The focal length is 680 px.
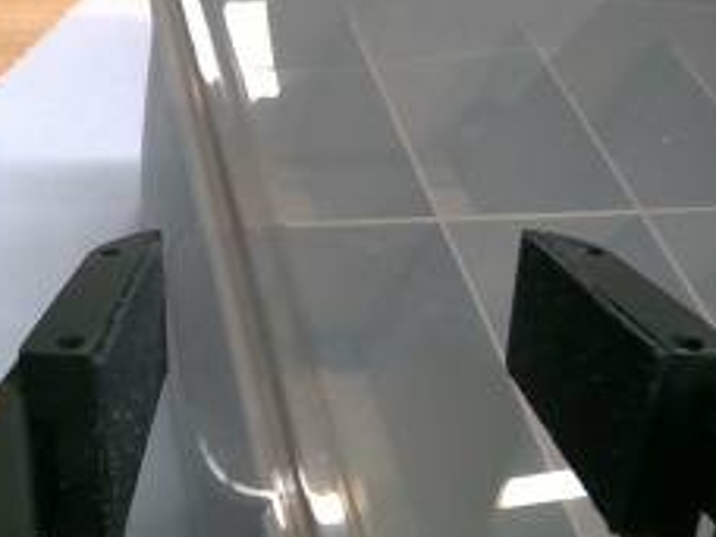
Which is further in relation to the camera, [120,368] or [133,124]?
[133,124]

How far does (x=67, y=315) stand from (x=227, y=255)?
0.022 m

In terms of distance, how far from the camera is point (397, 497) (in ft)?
0.324

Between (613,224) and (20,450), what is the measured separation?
0.535 feet

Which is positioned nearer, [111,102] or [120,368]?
[120,368]

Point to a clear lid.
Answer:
(582, 133)

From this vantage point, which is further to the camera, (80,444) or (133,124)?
(133,124)

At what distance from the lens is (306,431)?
77 millimetres

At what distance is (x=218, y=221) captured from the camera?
91mm

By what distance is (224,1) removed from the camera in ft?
0.526

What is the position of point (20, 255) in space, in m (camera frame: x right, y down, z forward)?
(-0.095, -0.004, 0.181)

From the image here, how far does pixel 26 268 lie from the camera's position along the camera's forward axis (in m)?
0.180

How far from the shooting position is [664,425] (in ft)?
0.252

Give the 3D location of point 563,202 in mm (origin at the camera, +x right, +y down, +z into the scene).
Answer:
(52, -17, 182)

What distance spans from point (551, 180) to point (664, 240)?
0.036 metres

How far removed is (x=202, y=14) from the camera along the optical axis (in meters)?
0.126

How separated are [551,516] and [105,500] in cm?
6.9

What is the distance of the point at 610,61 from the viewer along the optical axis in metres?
0.227
